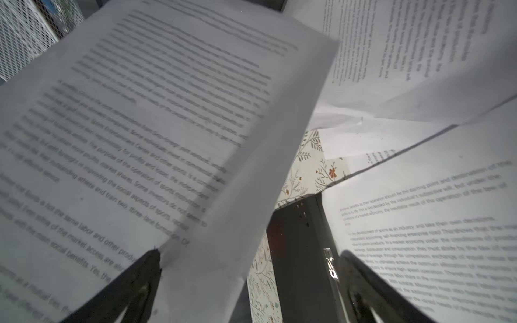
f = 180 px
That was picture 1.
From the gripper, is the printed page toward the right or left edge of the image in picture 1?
right
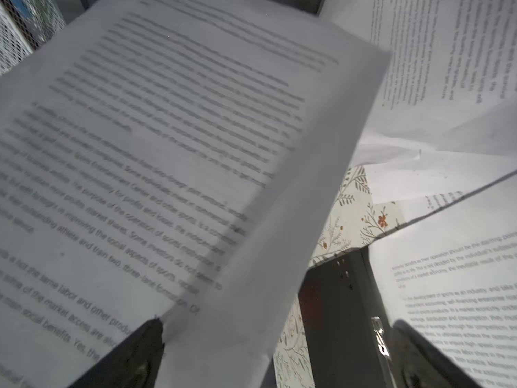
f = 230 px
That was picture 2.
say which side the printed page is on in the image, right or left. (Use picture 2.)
right
